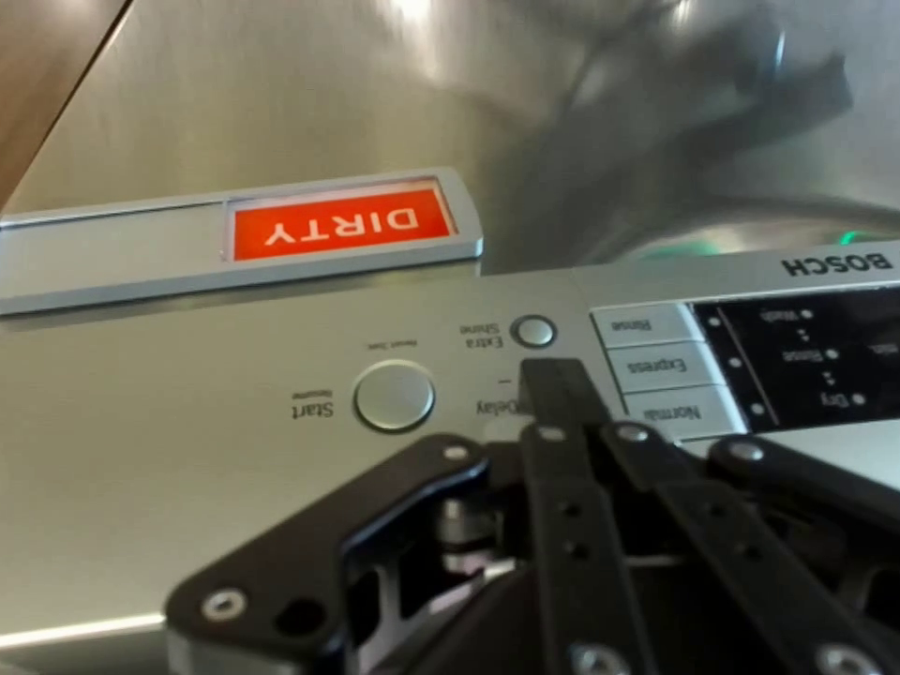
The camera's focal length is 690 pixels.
Looking at this photo, is the red DIRTY sign seen at (343,222) or the large round Start button seen at (393,395) farther from where the picture was taken? Answer: the red DIRTY sign
Edge to edge, how wide is the large round Start button seen at (393,395)? Use meters. Answer: about 0.022 m
What's the camera depth reading for the smaller round Extra Shine button seen at (533,332)? Use meters. Answer: about 0.196 m
Depth reading at the black display seen at (869,357)? Use meters. Answer: about 0.192 m
